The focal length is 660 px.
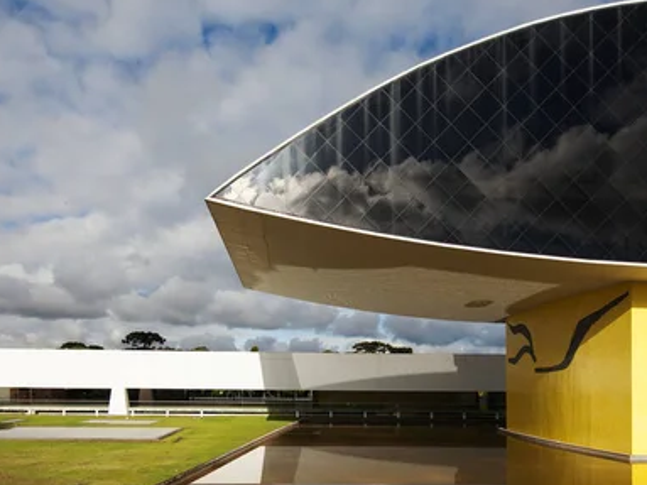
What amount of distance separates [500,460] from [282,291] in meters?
13.5

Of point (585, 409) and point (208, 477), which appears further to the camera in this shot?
point (585, 409)

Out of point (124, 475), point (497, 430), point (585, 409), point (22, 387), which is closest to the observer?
point (124, 475)

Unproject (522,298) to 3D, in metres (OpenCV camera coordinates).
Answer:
(7.21, 2.04, 24.25)

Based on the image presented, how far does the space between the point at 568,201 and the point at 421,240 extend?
13.7ft

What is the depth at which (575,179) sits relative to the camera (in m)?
18.0

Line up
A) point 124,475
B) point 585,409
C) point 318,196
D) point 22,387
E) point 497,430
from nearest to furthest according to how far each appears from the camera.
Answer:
point 124,475 → point 318,196 → point 585,409 → point 497,430 → point 22,387

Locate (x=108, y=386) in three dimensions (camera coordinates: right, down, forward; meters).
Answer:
(-12.69, 8.49, 37.88)

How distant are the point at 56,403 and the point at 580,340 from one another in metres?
31.7

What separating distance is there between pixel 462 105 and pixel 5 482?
47.0 ft

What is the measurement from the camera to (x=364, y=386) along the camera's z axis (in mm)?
38925

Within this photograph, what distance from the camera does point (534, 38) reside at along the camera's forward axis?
1847 centimetres

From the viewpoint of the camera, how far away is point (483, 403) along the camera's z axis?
4209cm

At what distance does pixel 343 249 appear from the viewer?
18629mm

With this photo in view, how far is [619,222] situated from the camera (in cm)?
1790

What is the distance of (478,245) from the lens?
17.4 metres

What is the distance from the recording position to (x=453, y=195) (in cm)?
1750

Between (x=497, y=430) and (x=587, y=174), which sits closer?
(x=587, y=174)

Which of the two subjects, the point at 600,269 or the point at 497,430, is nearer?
the point at 600,269

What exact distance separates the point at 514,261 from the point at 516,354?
12.1m

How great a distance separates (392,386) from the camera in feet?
127

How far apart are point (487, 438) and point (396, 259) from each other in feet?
36.3

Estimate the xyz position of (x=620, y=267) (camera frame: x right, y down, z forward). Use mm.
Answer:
(7805, 680, 17758)
